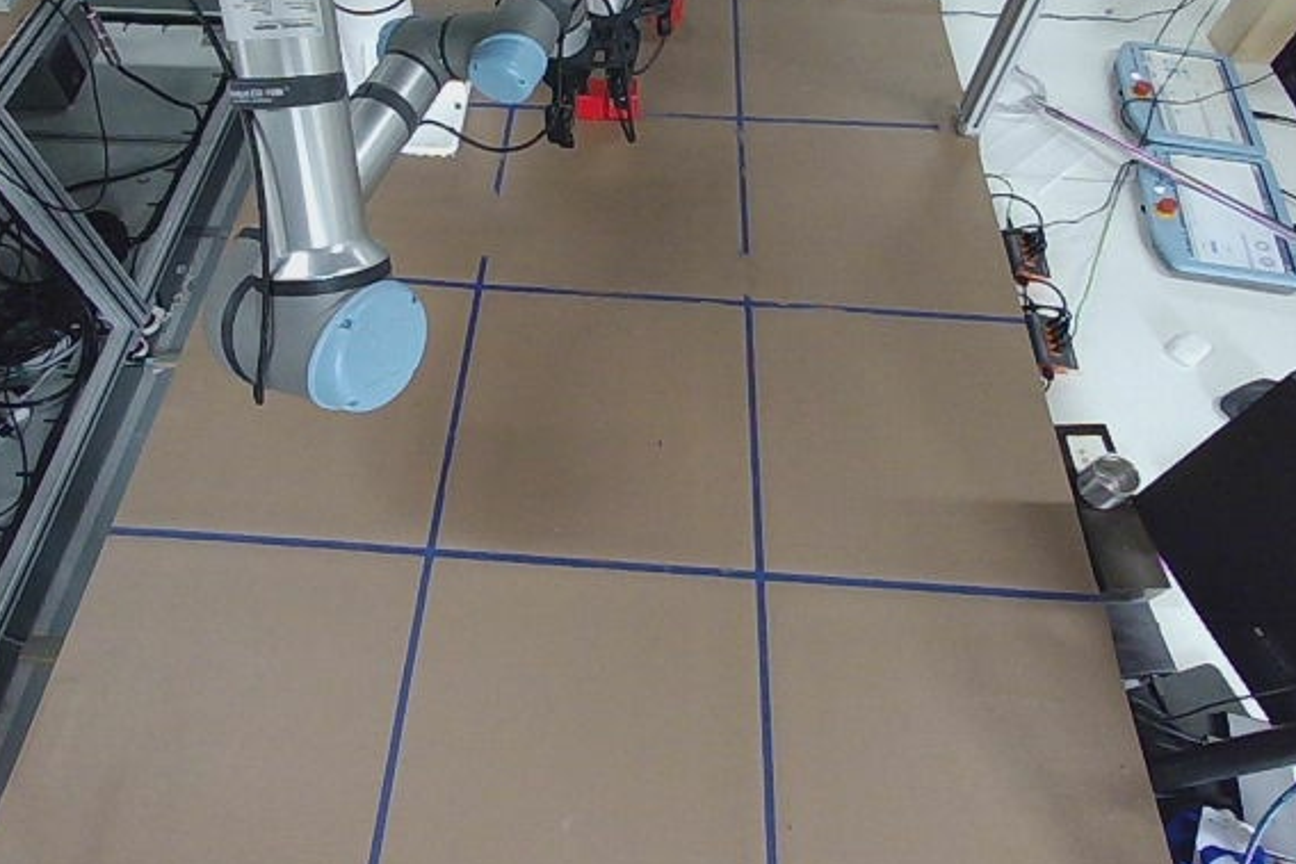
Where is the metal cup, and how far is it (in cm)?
(1107, 479), 108.9 cm
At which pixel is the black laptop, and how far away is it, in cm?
(1237, 527), 85.8 cm
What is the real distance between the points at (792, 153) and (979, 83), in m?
0.313
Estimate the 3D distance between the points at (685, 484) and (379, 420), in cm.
41.2
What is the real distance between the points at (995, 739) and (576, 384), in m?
0.634
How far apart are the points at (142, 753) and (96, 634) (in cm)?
15.1
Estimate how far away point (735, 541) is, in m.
1.032
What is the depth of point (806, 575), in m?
1.007
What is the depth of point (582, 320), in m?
1.222
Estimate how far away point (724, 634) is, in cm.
96.8
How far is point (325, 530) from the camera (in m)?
1.037
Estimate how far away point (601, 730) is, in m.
0.911
